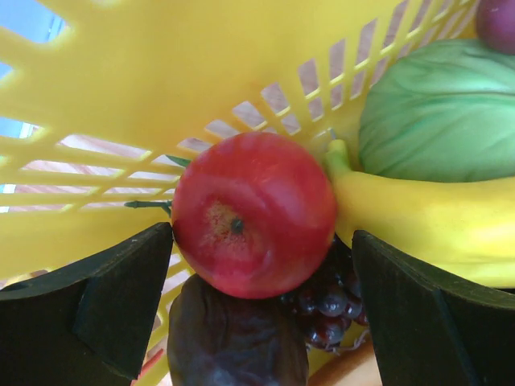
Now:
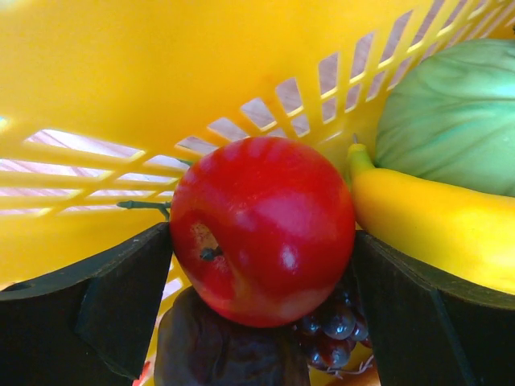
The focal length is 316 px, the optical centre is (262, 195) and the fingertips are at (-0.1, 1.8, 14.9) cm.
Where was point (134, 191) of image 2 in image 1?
[144, 189]
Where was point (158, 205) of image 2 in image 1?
[161, 203]
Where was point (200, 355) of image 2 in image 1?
[208, 329]
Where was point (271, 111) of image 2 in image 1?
[260, 112]
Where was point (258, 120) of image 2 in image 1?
[250, 120]
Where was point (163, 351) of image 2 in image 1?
[174, 330]
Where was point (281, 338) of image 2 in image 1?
[278, 313]
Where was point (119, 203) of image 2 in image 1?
[126, 203]
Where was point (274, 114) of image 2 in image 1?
[264, 115]
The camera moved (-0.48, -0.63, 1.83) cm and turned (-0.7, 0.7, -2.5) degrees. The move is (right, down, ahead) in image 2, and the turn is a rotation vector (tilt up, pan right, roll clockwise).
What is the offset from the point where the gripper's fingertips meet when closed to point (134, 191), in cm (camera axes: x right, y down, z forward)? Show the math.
Same point in image 1: (144, 189)
Lens distortion: small
With the camera's turn undone = (144, 189) rotated by (0.7, -0.7, 2.5) degrees = (140, 180)
Parallax in y = 180 − 191 = -11 px
Pixels from centre = 180 − 195 = -15 px
Depth = (focal length × move down − pixels from centre × move ahead) ÷ parallax = (316 × (-0.63) − (-15) × 1.83) ÷ (-11) = (-199.08 − (-27.45)) ÷ (-11) = -171.63 ÷ (-11) = 15.6 cm
Right of the camera = (x − centre x) × depth ÷ focal length = (134 − 262) × 15.6 ÷ 316 = -6.3 cm
Down from the camera = (y − centre y) × depth ÷ focal length = (191 − 195) × 15.6 ÷ 316 = -0.2 cm
From the fingertips = (right, down, depth) − fingertips = (-6.3, -0.2, 15.6) − (-0.1, 1.8, 14.9) = (-6.2, -2.0, 0.7) cm
Would closing now pinch that exact spot? no
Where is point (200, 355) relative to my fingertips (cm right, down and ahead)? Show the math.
Same point in image 1: (208, 329)
Lens distortion: small
With the camera's turn undone = (208, 329) rotated by (0.7, -0.7, 2.5) degrees = (199, 322)
Parallax in y = 322 − 355 = -33 px
Pixels from centre = 322 − 195 = 127 px
Depth = (focal length × move down − pixels from centre × move ahead) ÷ parallax = (316 × (-0.63) − 127 × 1.83) ÷ (-33) = (-199.08 − 232.41) ÷ (-33) = -431.49 ÷ (-33) = 13.1 cm
Right of the camera = (x − centre x) × depth ÷ focal length = (200 − 262) × 13.1 ÷ 316 = -2.6 cm
Down from the camera = (y − centre y) × depth ÷ focal length = (355 − 195) × 13.1 ÷ 316 = 6.6 cm
From the fingertips = (right, down, depth) − fingertips = (-2.6, 6.6, 13.1) − (-0.1, 1.8, 14.9) = (-2.5, 4.8, -1.8) cm
Would closing now pinch that exact spot? maybe
